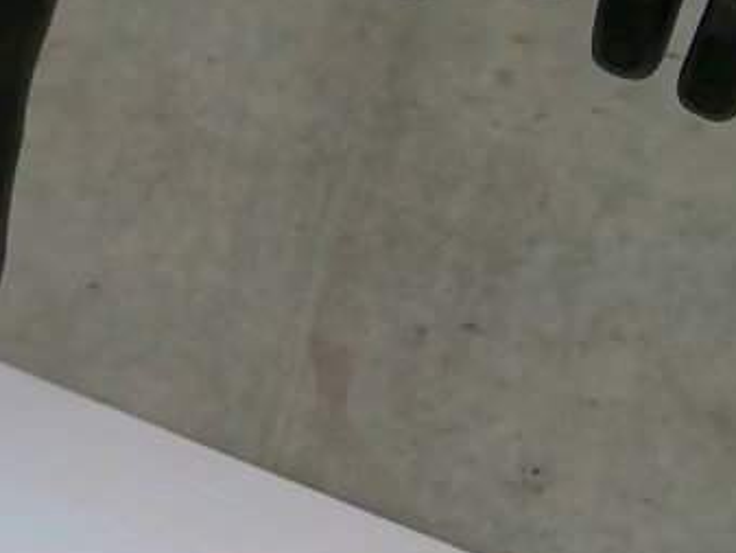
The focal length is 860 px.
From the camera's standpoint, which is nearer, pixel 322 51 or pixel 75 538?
pixel 75 538

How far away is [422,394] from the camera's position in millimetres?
671

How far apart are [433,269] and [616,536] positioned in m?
0.238

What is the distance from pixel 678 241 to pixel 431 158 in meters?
0.191

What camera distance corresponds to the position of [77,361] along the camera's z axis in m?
0.791

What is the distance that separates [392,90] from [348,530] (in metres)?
0.338

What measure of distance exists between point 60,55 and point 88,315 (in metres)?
0.238

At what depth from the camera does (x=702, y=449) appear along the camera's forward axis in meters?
0.597

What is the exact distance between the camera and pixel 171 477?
66.1 centimetres

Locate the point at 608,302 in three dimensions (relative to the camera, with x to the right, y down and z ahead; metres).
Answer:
(0.172, 0.019, 0.617)

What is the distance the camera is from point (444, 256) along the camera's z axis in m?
0.660

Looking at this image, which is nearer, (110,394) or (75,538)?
(75,538)

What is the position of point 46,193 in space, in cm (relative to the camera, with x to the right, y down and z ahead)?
(-29.6, -7.6, 79.7)

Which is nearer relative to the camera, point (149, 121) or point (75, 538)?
point (75, 538)

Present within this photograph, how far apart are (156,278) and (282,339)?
0.437ft

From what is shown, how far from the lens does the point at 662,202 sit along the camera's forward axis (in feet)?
1.970

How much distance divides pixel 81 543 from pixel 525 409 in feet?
1.057

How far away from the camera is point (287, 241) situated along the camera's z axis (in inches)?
27.93

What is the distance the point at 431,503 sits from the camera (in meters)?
0.671

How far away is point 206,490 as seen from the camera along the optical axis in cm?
65.2

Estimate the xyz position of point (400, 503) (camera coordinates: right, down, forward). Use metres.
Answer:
(0.026, 0.181, 0.680)
